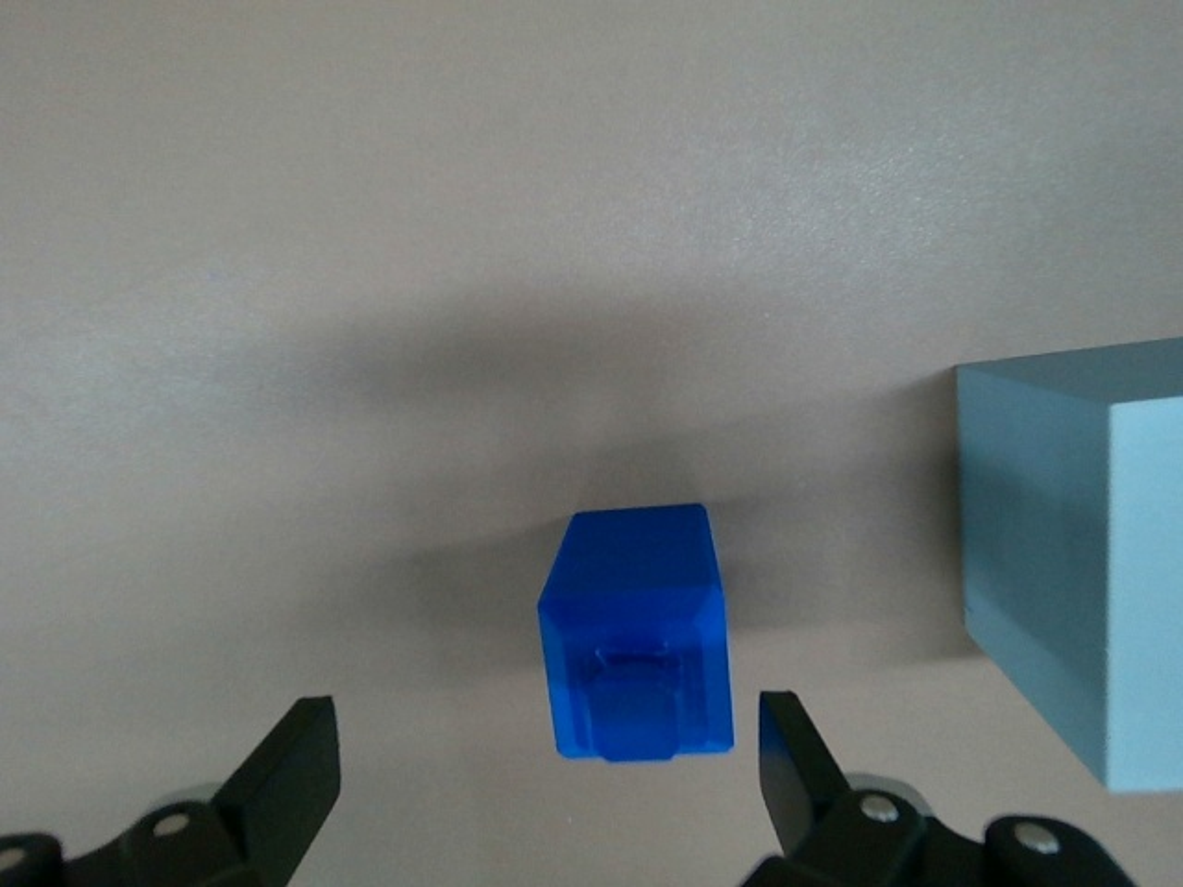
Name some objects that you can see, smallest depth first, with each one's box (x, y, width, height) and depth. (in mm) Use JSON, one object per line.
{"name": "blue plastic block", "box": [957, 338, 226, 453], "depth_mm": 161}
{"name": "blue plastic block", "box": [538, 504, 196, 257], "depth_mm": 169}

